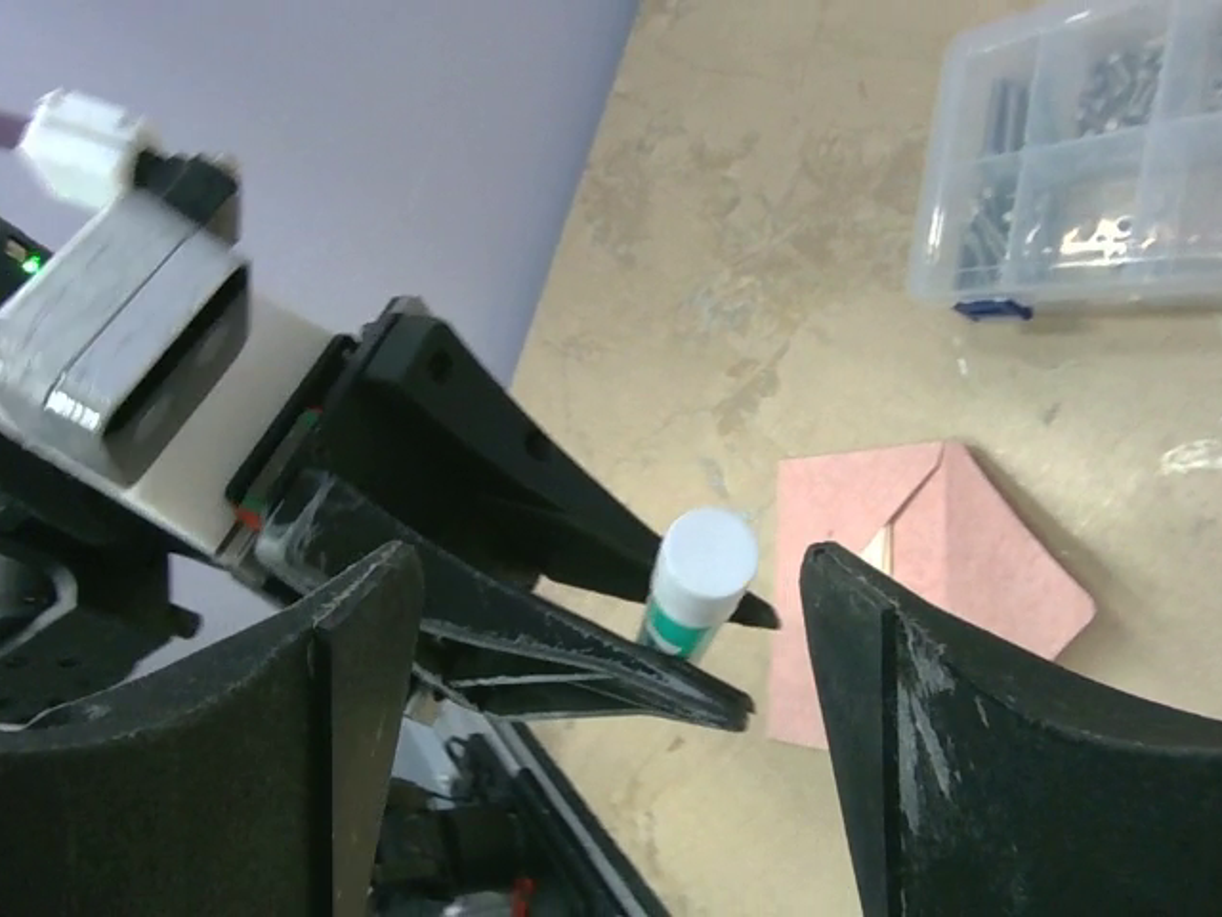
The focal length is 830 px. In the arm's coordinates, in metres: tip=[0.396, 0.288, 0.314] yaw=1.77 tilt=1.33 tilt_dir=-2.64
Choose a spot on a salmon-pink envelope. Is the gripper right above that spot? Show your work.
Salmon-pink envelope: at (900, 501)
Spot straight below the gripper: (1190, 710)
Error right in the image ≈ -0.108 m
Error up in the image ≈ 0.115 m
Image right, in the arm's axes = (cos(yaw), sin(yaw)) = (cos(1.77), sin(1.77)) = (-0.198, 0.980)
Image up, in the arm's axes = (-sin(yaw), cos(yaw)) = (-0.980, -0.198)
Move = error right × image right + error up × image up = -0.108 × (-0.198, 0.980) + 0.115 × (-0.980, -0.198) = (-0.091, -0.129) m
New position = tip + move = (0.396, 0.288) + (-0.091, -0.129) = (0.305, 0.159) m
Length of the move = √((-0.091)² + (-0.129)²) = 0.158 m
Lined up (within 0.02 m)? 0.158 ≥ 0.02, so no
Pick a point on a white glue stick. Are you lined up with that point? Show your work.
White glue stick: at (703, 572)
Spot straight below the gripper: (1190, 710)
Error right in the image ≈ 0.000 m
Error up in the image ≈ 0.012 m
Image right, in the arm's axes = (cos(yaw), sin(yaw)) = (cos(1.77), sin(1.77)) = (-0.198, 0.980)
Image up, in the arm's axes = (-sin(yaw), cos(yaw)) = (-0.980, -0.198)
Move = error right × image right + error up × image up = 0.000 × (-0.198, 0.980) + 0.012 × (-0.980, -0.198) = (-0.012, -0.002) m
New position = tip + move = (0.396, 0.288) + (-0.012, -0.002) = (0.384, 0.286) m
Length of the move = √((-0.012)² + (-0.002)²) = 0.012 m
Lined up (within 0.02 m)? 0.012 < 0.02, so yes
